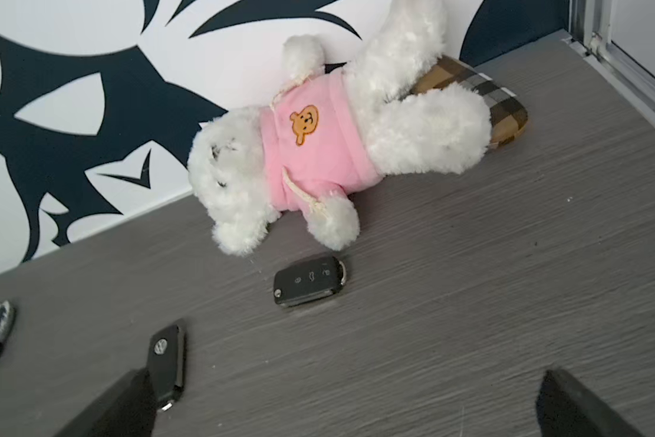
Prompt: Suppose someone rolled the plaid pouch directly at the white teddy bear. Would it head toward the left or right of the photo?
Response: left

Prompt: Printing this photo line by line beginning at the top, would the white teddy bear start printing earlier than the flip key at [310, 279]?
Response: yes

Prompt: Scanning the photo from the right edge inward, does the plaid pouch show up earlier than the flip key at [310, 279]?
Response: yes

